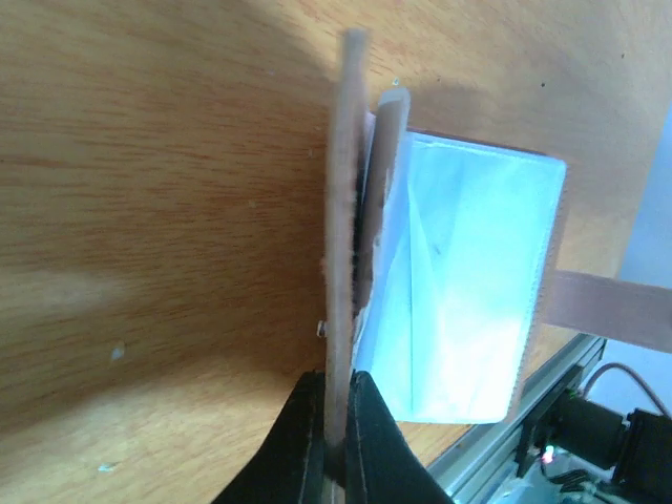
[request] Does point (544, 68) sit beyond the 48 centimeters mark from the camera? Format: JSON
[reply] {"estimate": false}
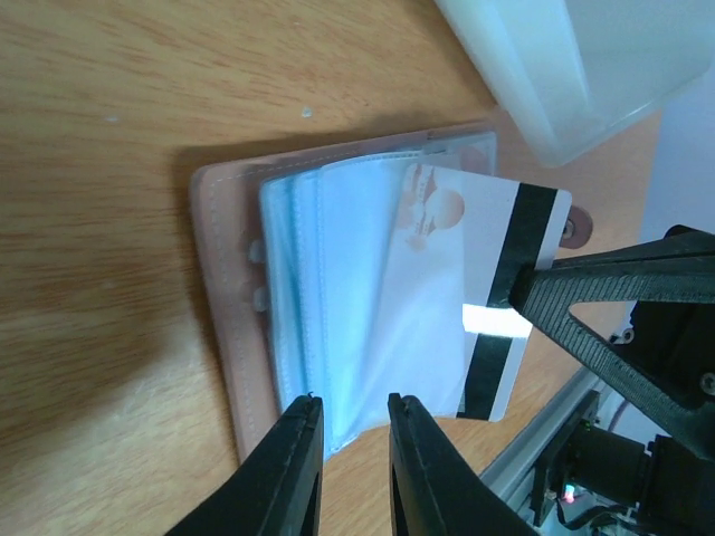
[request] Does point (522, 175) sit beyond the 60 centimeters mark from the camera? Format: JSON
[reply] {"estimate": false}
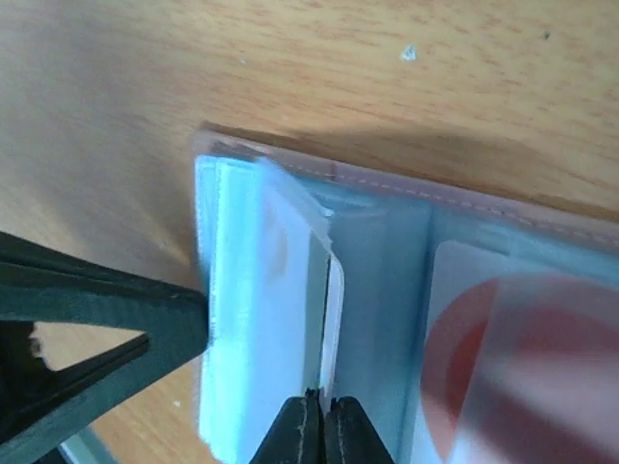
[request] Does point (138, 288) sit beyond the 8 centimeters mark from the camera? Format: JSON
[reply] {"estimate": true}
